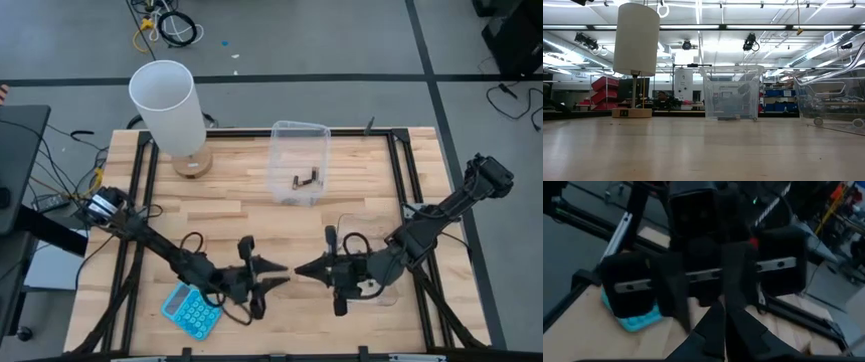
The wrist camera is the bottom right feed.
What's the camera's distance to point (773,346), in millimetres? 64
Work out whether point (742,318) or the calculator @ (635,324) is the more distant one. calculator @ (635,324)
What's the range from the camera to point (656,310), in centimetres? 45.8
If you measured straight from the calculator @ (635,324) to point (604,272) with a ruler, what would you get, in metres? 0.238
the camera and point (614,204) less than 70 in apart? No
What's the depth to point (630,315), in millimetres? 216
